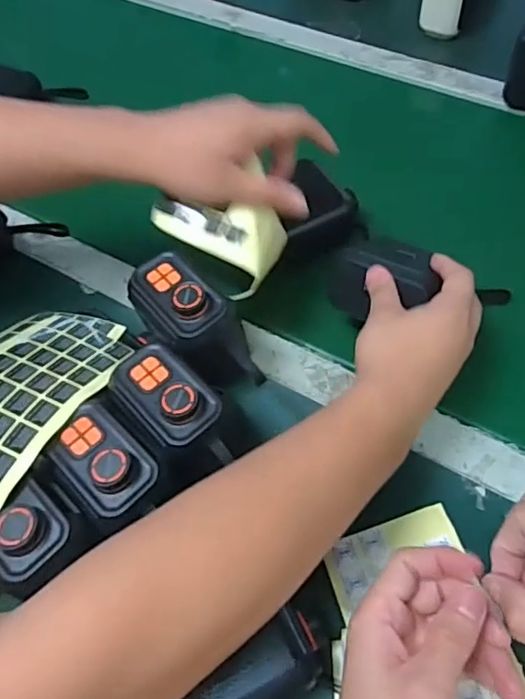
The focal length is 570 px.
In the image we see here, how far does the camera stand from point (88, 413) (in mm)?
382

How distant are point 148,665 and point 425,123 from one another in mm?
724

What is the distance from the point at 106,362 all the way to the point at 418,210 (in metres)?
0.535

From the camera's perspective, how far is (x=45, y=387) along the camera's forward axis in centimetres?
39.1

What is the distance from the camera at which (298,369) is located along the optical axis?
48.6 cm

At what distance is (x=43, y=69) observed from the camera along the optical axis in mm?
1151

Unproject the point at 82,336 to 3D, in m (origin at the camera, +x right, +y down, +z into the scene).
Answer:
(-0.136, -0.011, 0.440)

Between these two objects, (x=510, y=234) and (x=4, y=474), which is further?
(x=510, y=234)

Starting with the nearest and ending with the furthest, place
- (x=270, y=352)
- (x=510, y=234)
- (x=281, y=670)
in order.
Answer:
1. (x=281, y=670)
2. (x=270, y=352)
3. (x=510, y=234)

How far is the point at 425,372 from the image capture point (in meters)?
0.358

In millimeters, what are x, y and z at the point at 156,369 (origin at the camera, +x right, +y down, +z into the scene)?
(-72, 13, 395)

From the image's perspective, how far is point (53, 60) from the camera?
1.141 metres

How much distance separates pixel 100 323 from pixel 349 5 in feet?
2.042

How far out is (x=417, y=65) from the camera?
68.2 cm

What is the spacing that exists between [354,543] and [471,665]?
116 millimetres

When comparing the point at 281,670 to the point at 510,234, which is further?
the point at 510,234

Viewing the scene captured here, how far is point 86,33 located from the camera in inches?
43.32

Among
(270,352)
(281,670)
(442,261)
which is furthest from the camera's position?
(270,352)

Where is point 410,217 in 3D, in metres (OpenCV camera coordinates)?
(0.212, -0.189, 0.794)

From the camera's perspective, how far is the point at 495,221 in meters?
0.724

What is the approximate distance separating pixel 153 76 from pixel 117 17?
0.119m

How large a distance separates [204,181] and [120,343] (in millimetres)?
139

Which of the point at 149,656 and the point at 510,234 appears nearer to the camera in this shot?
the point at 149,656
